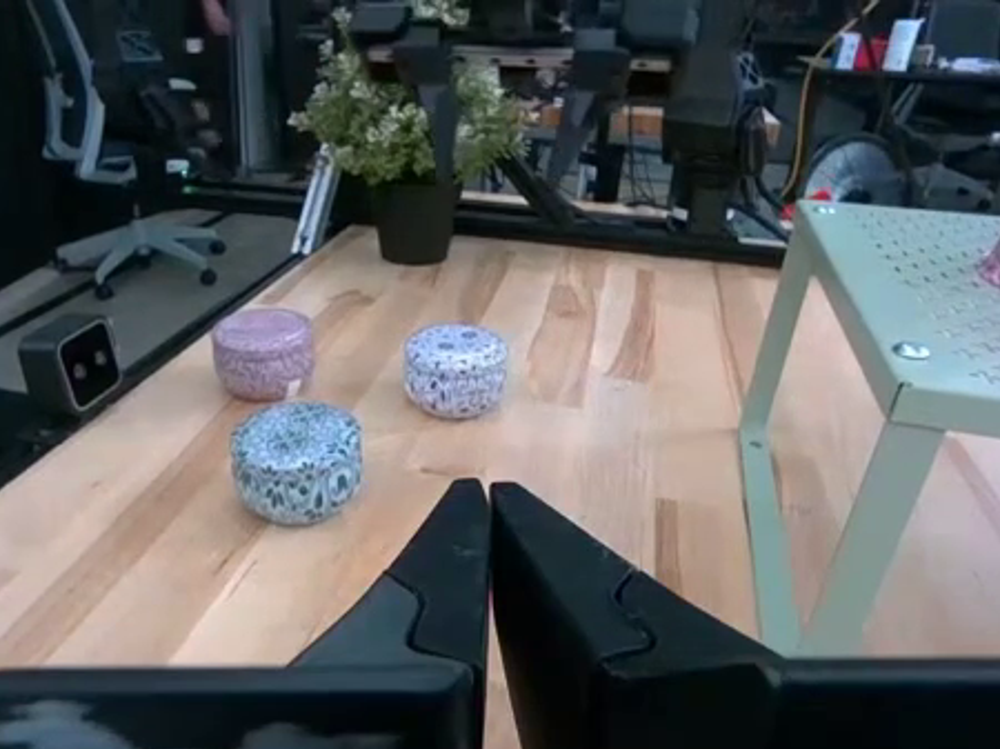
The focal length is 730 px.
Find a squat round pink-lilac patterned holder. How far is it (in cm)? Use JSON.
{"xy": [265, 356], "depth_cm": 42.8}
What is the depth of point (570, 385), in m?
0.480
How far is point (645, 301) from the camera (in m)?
0.617
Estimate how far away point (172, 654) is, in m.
0.280
